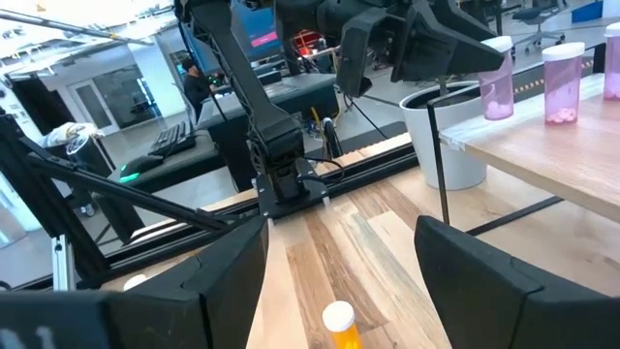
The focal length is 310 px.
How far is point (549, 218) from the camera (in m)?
0.38
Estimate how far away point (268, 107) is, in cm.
52.3
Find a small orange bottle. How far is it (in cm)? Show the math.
Position in the image: (338, 325)
Opposite edges: (328, 330), (355, 323)
Span in the image = √((355 − 328)² + (330 − 323)²) = 28 px
True span ≈ 2.3 cm
Distance = focal length × true span / span in the image = 310 × 2.3 / 28 = 25.5 cm
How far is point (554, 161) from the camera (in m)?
0.22
